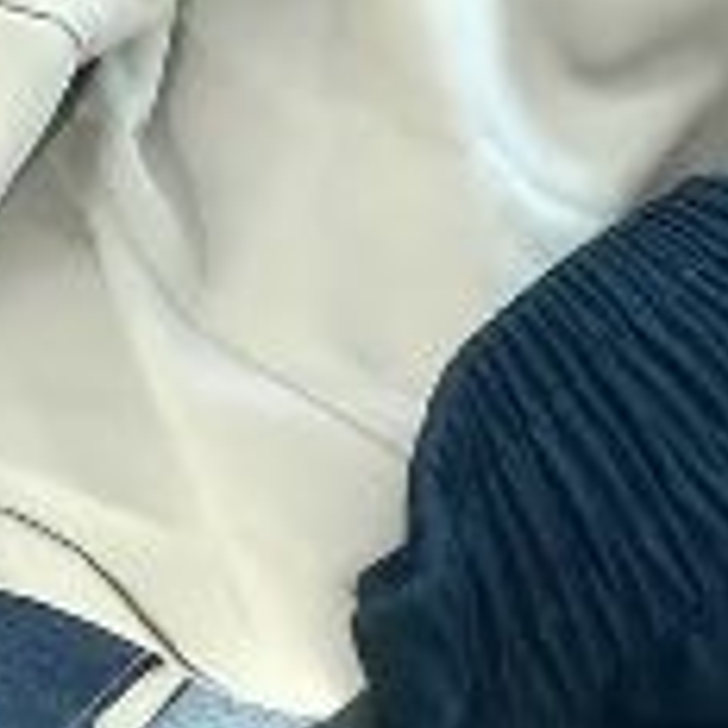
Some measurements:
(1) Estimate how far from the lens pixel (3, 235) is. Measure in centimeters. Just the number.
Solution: 33.0
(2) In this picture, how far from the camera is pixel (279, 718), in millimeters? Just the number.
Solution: 390
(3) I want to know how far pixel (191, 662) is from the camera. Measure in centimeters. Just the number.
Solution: 36.0
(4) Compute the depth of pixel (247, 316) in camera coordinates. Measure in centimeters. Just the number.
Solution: 32.8
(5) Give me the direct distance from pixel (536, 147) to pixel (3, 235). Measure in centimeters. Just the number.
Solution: 11.7
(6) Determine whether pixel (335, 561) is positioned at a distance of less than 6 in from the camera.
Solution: Nope
